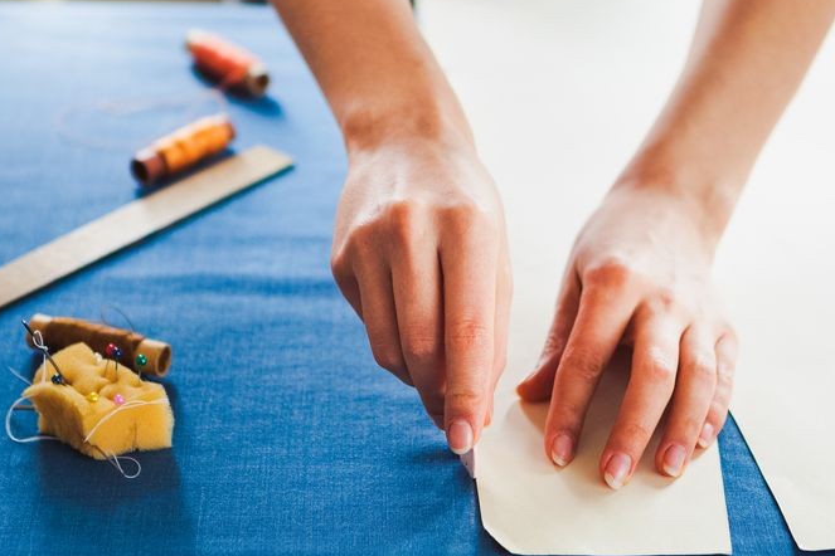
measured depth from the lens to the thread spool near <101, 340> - 75.9 cm
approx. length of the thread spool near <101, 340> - 6.6 cm
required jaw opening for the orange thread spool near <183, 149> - 2.0 cm
